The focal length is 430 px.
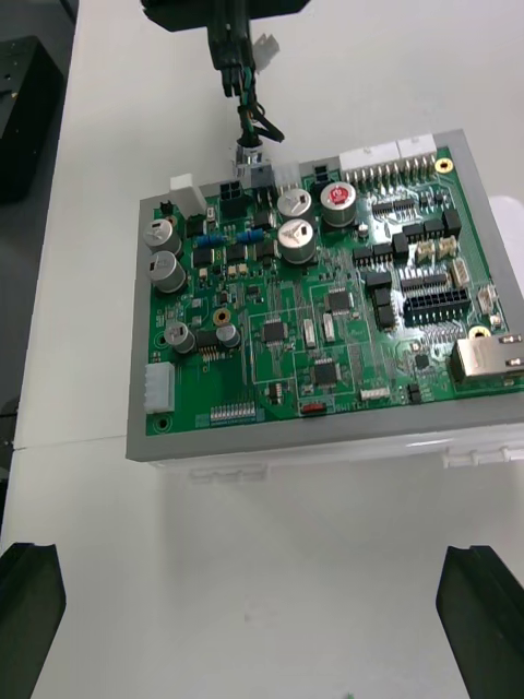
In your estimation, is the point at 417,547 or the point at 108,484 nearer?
the point at 417,547

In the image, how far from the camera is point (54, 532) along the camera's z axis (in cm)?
36.1

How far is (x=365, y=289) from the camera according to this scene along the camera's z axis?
0.209m

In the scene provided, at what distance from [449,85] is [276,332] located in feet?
1.361

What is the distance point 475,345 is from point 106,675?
344 mm

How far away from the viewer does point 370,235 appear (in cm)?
22.0

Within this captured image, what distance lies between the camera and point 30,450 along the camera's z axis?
0.395 metres

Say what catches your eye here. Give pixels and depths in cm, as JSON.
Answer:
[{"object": "board", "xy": [316, 316], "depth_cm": 21.0}, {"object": "harness", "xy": [246, 120], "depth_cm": 33.4}]

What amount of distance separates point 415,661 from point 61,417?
343 millimetres

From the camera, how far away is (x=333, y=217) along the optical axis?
218 millimetres

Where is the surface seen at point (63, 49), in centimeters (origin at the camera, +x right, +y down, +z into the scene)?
(-87.9, -138.0, 194.3)

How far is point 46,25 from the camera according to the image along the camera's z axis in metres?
2.052

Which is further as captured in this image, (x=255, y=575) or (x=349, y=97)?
(x=349, y=97)

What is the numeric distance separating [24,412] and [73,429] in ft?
0.197

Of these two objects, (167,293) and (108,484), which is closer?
(167,293)

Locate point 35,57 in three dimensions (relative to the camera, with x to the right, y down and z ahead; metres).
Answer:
(-0.884, -1.178, 1.702)

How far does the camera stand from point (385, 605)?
29.4 centimetres

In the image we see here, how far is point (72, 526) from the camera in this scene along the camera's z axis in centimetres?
36.0
